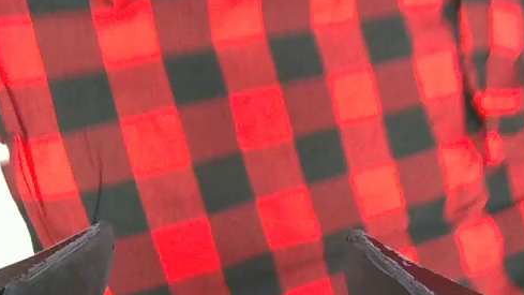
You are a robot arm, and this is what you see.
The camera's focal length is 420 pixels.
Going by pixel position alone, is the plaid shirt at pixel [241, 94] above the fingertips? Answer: yes
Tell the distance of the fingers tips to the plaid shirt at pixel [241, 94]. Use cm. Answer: 18.5 centimetres
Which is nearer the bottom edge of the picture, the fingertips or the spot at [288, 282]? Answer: the spot at [288, 282]
